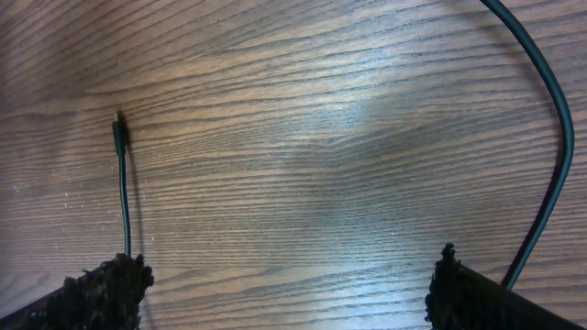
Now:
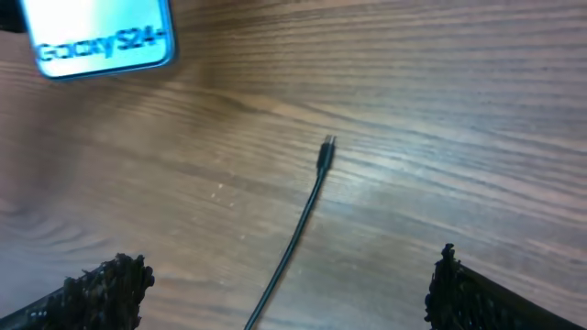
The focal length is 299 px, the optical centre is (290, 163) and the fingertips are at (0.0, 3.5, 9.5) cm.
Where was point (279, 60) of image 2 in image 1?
[47, 59]
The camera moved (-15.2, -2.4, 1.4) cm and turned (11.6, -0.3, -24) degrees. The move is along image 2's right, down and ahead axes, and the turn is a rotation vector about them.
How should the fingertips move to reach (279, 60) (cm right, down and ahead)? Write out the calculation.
Match in image 1: (47, 59)
Lens distortion: small
Corrected for the turn = (47, 59) rotated by (-11.6, 0.3, 24) degrees = (114, 41)
Disparity in x = 114 - 279 = -165 px
Pixels from centre = 114 - 290 = -176 px
Depth = (focal length · move right - pixels from centre · move ahead) / disparity = (299 · (-15.2) - (-176) · 1.4) / (-165) = (-4544.8 - (-246.4)) / (-165) = -4298.4 / (-165) = 26.1 cm
Right of the camera = (x - centre x) · depth / focal length = (279 - 290) · 26.1 / 299 = -1.0 cm
Down from the camera = (y - centre y) · depth / focal length = (60 - 163) · 26.1 / 299 = -9.0 cm
From the fingertips = (right, down, depth) - fingertips = (-1.0, -9.0, 26.1) - (0.0, 3.5, 9.5) = (-1.0, -12.5, 16.6) cm
Would the fingertips close on that exact spot? no
